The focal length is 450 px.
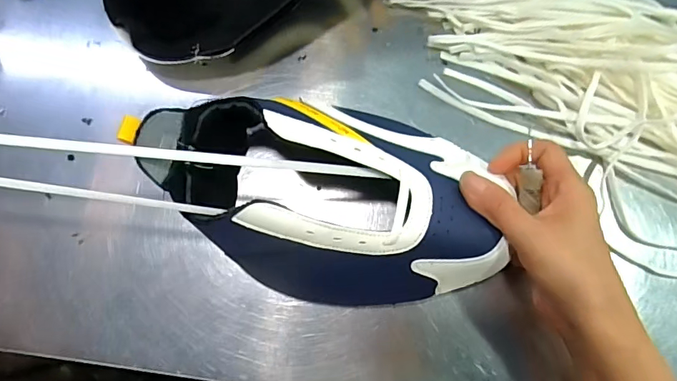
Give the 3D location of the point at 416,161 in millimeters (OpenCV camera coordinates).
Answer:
(54, -20, 309)

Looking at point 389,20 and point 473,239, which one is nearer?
point 473,239

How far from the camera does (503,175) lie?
0.319 metres

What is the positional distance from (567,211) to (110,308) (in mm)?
334

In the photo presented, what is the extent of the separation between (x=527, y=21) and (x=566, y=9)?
30 millimetres

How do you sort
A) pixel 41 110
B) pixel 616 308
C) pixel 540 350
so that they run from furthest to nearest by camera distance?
pixel 41 110 → pixel 540 350 → pixel 616 308

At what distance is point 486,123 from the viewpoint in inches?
14.38

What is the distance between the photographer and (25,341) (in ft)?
1.112

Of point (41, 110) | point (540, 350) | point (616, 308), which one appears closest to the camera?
point (616, 308)

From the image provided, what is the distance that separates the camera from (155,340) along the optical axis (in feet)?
1.108

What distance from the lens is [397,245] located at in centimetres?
28.7

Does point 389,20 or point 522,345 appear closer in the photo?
point 522,345

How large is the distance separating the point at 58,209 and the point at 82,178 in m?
0.030

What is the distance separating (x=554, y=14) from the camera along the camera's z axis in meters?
0.363

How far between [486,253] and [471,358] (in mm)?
97

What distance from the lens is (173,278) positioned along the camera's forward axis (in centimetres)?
35.0

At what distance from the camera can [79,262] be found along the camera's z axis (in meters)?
0.354

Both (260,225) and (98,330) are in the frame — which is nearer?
(260,225)

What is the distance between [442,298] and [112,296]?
256 mm

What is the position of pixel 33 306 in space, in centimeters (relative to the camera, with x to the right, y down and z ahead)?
(-23.6, 8.9, 34.7)

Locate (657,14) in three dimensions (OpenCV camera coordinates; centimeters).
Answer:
(26.3, -14.5, 37.0)

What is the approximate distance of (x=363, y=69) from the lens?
0.382m

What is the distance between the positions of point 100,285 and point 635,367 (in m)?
0.368
